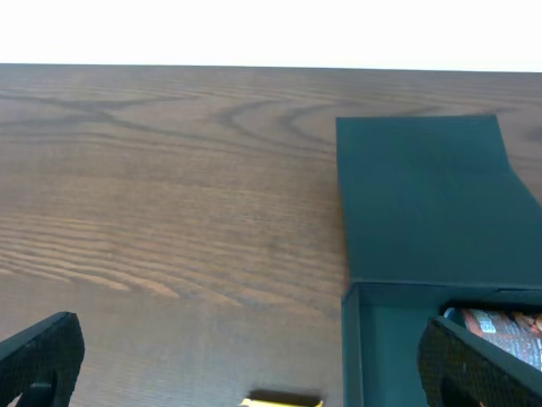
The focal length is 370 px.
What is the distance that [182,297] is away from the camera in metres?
0.406

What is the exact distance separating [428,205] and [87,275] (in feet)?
1.295

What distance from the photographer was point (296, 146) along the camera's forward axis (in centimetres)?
48.4

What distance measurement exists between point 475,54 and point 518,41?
1.88 inches

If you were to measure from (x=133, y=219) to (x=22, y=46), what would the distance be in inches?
15.15

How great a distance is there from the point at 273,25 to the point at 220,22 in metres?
0.074

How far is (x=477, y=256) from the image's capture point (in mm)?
337

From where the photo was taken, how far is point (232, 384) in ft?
1.197

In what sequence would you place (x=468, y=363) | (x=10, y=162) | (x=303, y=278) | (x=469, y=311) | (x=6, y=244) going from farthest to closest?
(x=10, y=162)
(x=6, y=244)
(x=303, y=278)
(x=469, y=311)
(x=468, y=363)

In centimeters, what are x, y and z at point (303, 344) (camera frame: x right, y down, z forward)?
(3.2, 14.4, 37.8)

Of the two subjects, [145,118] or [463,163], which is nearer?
[463,163]

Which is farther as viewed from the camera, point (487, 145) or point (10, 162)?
point (10, 162)

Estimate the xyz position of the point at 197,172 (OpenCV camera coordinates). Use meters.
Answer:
(-0.098, -0.041, 0.478)

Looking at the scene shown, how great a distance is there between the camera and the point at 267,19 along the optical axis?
49.2 cm

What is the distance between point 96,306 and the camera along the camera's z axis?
1.336 feet

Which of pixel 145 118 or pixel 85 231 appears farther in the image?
pixel 145 118

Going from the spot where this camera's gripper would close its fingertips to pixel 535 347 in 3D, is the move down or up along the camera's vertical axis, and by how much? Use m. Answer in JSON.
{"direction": "down", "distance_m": 0.080}

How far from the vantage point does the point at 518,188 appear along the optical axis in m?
0.421

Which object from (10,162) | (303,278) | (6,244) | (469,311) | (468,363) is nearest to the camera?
(468,363)

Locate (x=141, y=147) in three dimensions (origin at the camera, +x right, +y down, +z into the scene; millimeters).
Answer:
(-181, -78, 502)

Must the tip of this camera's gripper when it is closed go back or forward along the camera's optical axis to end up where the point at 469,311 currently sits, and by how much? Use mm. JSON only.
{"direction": "forward", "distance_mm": 232}

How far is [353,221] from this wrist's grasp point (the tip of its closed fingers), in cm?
29.7

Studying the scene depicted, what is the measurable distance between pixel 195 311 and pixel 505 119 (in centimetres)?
44.9

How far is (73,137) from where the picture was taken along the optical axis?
0.519 meters

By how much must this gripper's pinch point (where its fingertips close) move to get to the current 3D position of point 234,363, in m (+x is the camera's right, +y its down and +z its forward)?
(-0.031, 0.130, 0.279)

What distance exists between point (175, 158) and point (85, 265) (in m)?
0.176

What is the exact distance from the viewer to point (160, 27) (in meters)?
0.518
